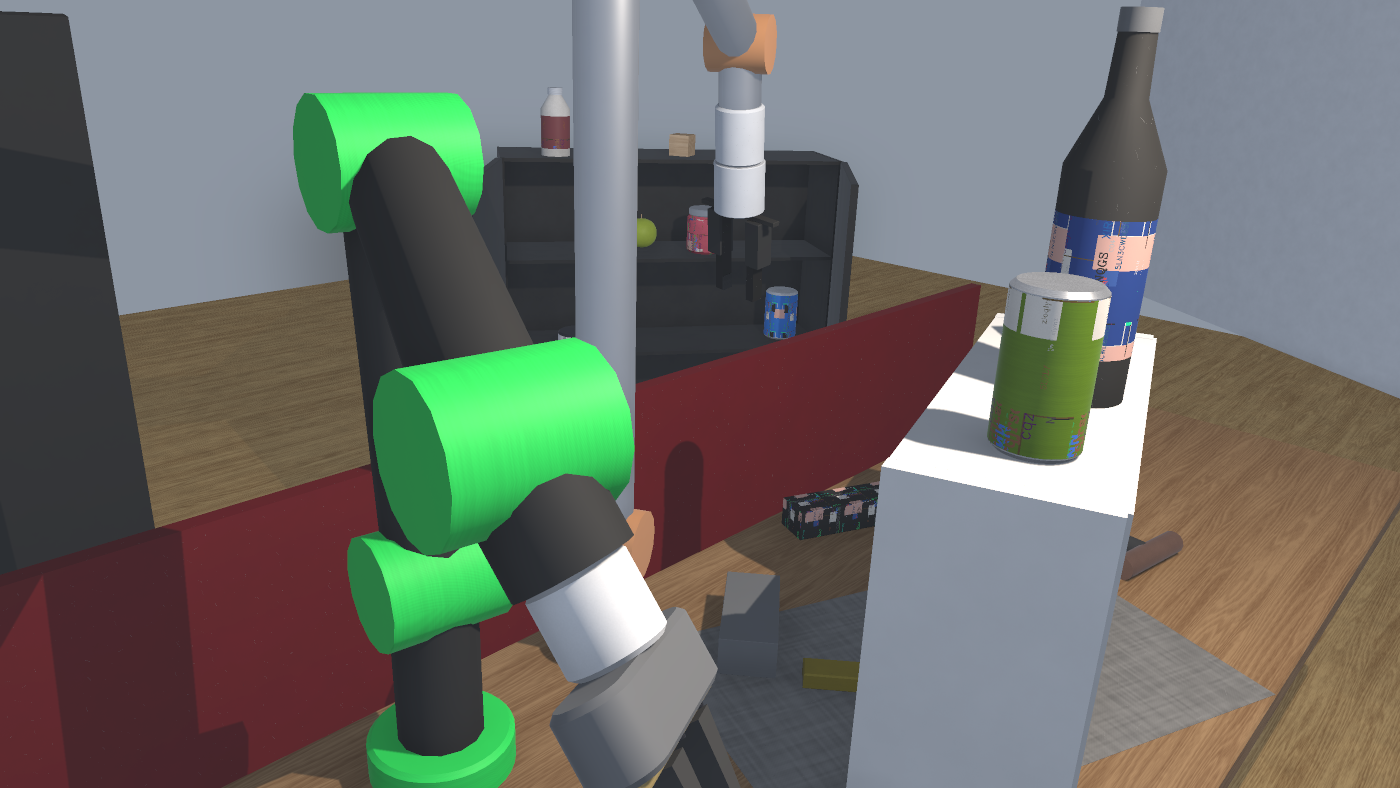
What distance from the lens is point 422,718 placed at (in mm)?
735

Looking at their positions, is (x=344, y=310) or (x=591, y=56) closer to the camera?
(x=591, y=56)

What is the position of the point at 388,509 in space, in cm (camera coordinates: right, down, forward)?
(-21.7, 8.0, 68.6)

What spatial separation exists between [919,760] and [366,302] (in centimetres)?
50.8

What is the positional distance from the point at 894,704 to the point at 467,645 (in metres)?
0.32

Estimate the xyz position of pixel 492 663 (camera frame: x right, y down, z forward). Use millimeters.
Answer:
(-193, 250, 916)

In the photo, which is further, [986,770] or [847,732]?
[847,732]

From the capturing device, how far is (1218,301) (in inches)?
195.66

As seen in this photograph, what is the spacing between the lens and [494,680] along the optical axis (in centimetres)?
89.2

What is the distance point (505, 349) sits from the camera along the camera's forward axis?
47.6cm

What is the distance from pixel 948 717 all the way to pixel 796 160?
5.157ft

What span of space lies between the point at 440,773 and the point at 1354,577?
3.460 ft

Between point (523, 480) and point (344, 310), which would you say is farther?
point (344, 310)

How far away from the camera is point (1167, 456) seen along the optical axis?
4.748ft

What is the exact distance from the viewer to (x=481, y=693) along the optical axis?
2.507 feet

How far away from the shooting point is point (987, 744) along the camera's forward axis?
0.70 m

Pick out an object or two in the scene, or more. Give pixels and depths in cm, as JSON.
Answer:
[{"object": "bottle", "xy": [1115, 196], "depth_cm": 73.6}]

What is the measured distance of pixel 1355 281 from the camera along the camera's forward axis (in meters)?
4.20
